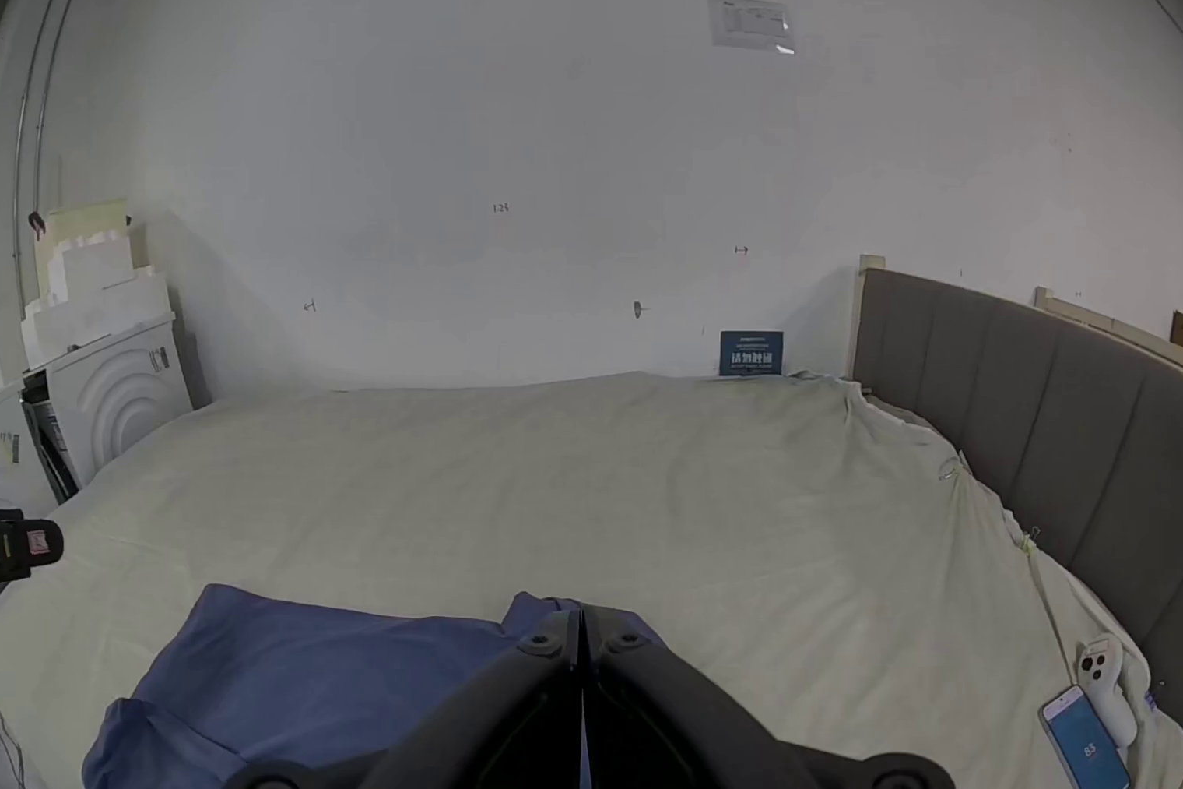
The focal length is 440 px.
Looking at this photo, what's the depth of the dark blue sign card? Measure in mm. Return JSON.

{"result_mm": 1141}

